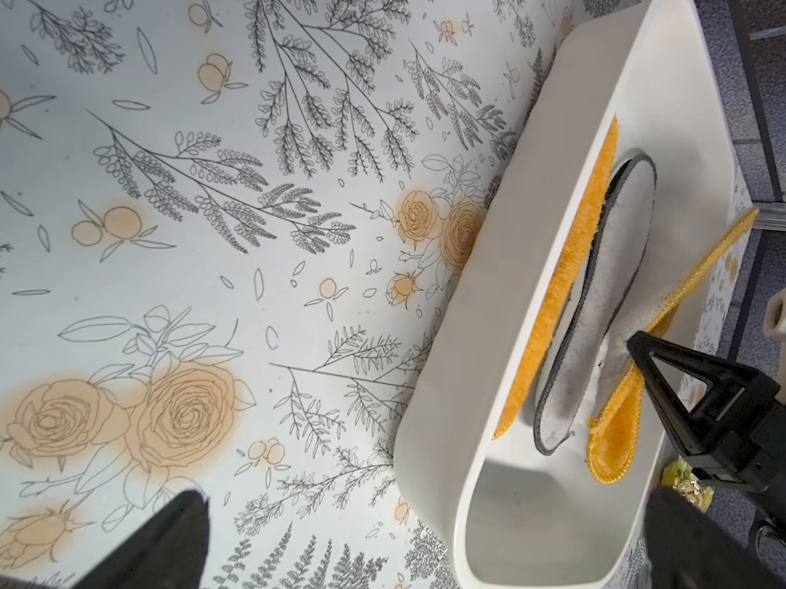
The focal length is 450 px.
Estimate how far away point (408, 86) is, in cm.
23.6
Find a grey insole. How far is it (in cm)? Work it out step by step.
Position in the image: (621, 237)
Edges: (548, 454), (647, 156)
Size in pixels = sqrt((647 - 548)^2 + (454 - 156)^2) = 314 px
Physical size ≈ 25.3 cm
Depth = focal length * physical size / size in pixels = 450 * 25.3 / 314 = 36.3 cm
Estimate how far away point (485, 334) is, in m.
0.231
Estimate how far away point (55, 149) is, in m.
0.145
